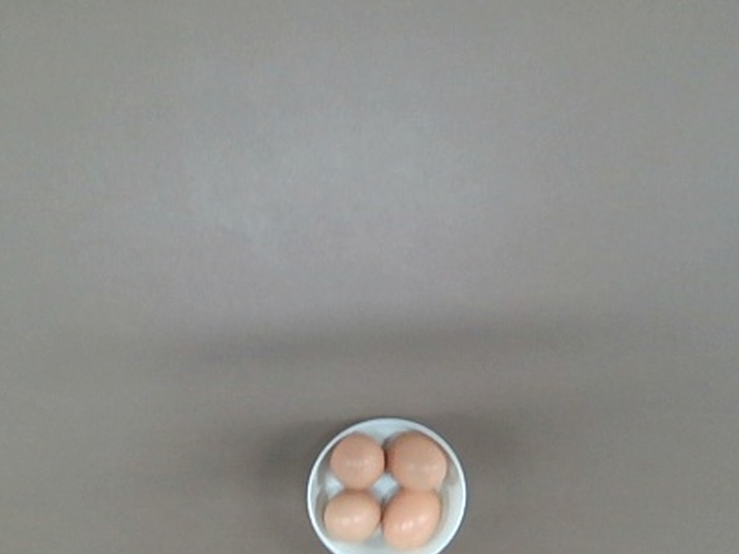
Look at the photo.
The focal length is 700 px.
### Exceeds 1.8 centimeters in width: the brown egg at (412, 515)?
Yes.

